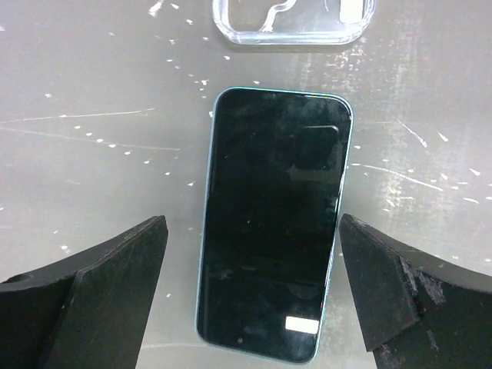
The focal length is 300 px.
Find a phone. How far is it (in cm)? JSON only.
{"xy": [279, 147], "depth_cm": 15.3}
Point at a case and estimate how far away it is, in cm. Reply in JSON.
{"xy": [248, 22], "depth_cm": 15.3}
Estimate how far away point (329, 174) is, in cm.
15.0
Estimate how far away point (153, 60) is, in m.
0.17
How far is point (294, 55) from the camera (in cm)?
15.2
